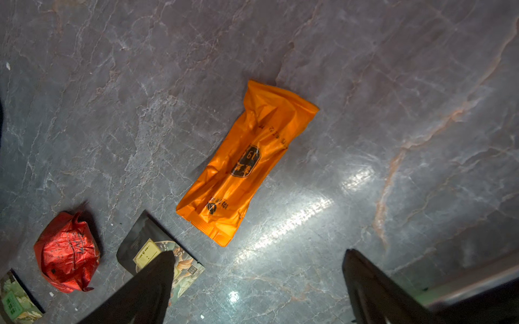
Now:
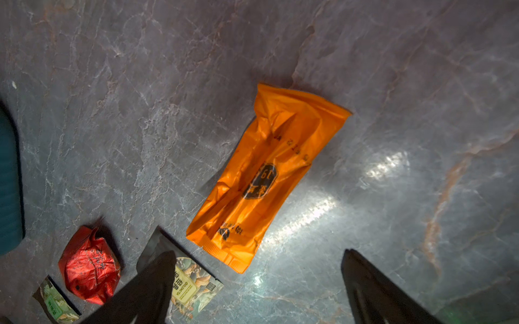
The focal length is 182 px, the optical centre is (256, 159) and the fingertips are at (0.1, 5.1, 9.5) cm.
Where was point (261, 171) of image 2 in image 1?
[247, 152]
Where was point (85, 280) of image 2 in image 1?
[62, 265]
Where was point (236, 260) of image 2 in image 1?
[220, 234]
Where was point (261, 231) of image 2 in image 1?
[244, 204]
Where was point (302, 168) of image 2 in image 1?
[280, 151]
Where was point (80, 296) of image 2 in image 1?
[55, 279]
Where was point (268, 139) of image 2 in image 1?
[254, 128]
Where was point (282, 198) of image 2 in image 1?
[262, 175]
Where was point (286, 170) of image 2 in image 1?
[267, 152]
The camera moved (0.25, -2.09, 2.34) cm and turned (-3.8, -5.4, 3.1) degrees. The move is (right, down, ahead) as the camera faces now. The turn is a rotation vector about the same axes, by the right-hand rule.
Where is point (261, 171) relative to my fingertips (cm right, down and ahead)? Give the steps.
Match in image 1: (247, 152)
Lens distortion: small
Corrected for the turn = (247, 152) rotated by (3.8, 5.4, -3.1) degrees = (263, 140)
Shift in y = 140 - 171 = -31 px
Pixels from centre = 140 - 159 = -19 px
Depth = (focal length * move down - pixels from centre * move ahead) / shift = (182 * (-2.09) - (-19) * 2.34) / (-31) = (-380.38 - (-44.46)) / (-31) = -335.92 / (-31) = 10.8 cm
Right of the camera = (x - centre x) * depth / focal length = (261 - 256) * 10.8 / 182 = 0.3 cm
Down from the camera = (y - centre y) * depth / focal length = (171 - 159) * 10.8 / 182 = 0.7 cm
Offset = (right, down, depth) - fingertips = (0.3, 0.7, 10.8) - (0.1, 5.1, 9.5) = (0.2, -4.4, 1.3) cm
If I closed now, would that point be between the fingertips? no
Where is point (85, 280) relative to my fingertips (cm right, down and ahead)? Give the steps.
Match in image 1: (62, 265)
Lens distortion: small
Corrected for the turn = (62, 265) rotated by (3.8, 5.4, -3.1) degrees = (106, 250)
Shift in y = 250 - 280 = -30 px
Pixels from centre = 250 - 159 = 91 px
Depth = (focal length * move down - pixels from centre * move ahead) / shift = (182 * (-2.09) - 91 * 2.34) / (-30) = (-380.38 - 212.94) / (-30) = -593.32 / (-30) = 19.8 cm
Right of the camera ~ -18.6 cm
Down from the camera ~ 12.4 cm
Offset = (right, down, depth) - fingertips = (-18.6, 12.4, 19.8) - (0.1, 5.1, 9.5) = (-18.7, 7.3, 10.3) cm
If I closed now, would that point be between the fingertips? no
